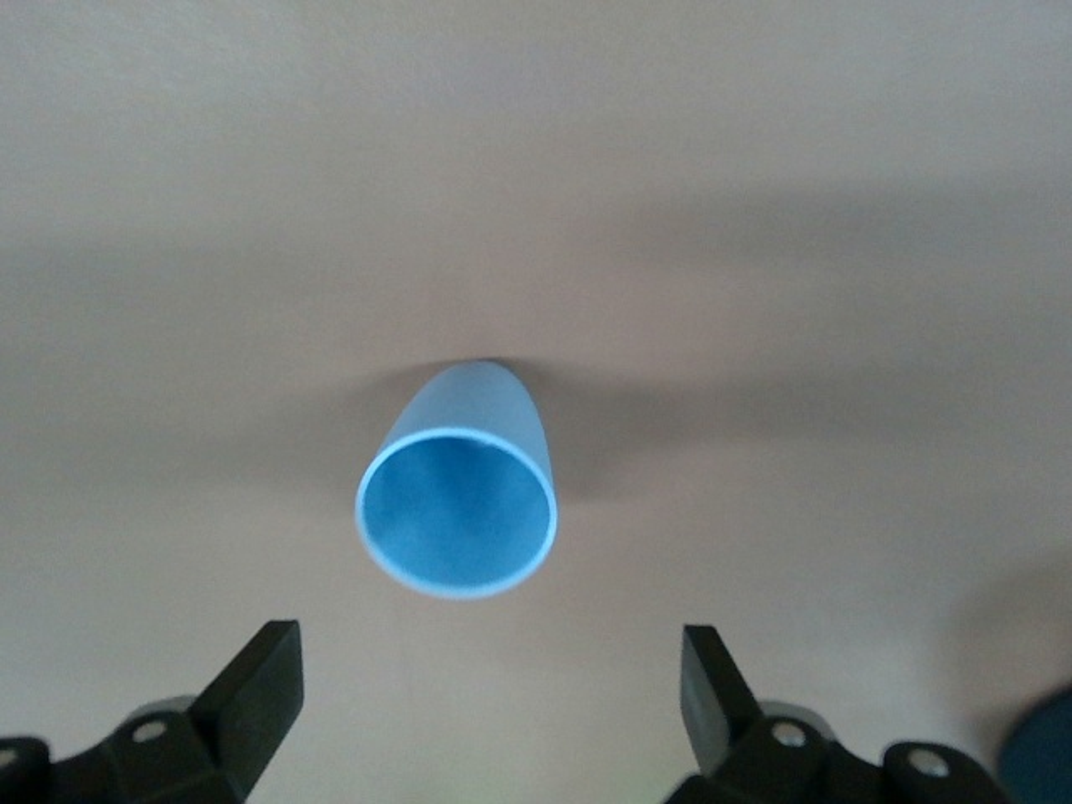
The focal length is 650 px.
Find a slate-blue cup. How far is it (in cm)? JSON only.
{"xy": [456, 511], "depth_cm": 31.2}
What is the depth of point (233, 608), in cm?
41.2
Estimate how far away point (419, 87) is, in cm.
28.5
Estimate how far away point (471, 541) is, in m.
0.295
